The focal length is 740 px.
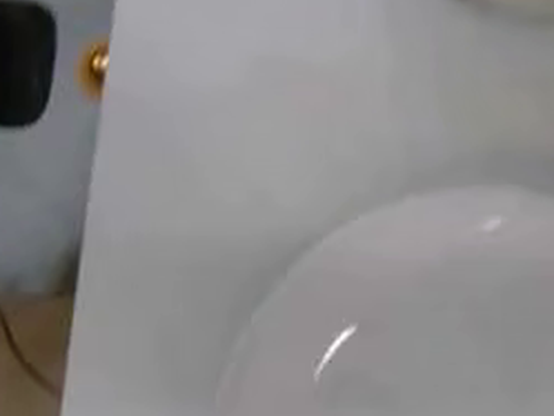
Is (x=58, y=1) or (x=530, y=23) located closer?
(x=530, y=23)

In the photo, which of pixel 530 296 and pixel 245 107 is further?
pixel 245 107

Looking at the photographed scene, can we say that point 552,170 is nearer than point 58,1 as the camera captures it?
Yes

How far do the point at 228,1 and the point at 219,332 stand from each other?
0.677 feet

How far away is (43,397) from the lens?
3.987ft

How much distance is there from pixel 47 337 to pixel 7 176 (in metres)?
0.311

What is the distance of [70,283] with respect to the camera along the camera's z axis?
1.054 meters

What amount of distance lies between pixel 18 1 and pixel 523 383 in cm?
87.4

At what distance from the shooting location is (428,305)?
427mm

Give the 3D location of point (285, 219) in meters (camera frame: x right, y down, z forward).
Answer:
(0.007, 0.007, 0.456)

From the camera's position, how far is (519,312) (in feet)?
1.370

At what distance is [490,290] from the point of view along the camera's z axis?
0.422 meters

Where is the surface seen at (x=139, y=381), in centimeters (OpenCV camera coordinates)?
(-7.9, 10.3, 44.9)

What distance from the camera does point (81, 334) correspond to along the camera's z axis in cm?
45.9

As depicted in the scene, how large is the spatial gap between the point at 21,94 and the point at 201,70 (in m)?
0.603

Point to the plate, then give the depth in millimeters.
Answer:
[486,341], 418 millimeters

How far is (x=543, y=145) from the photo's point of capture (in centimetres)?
44.2

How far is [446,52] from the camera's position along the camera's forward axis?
1.520 ft
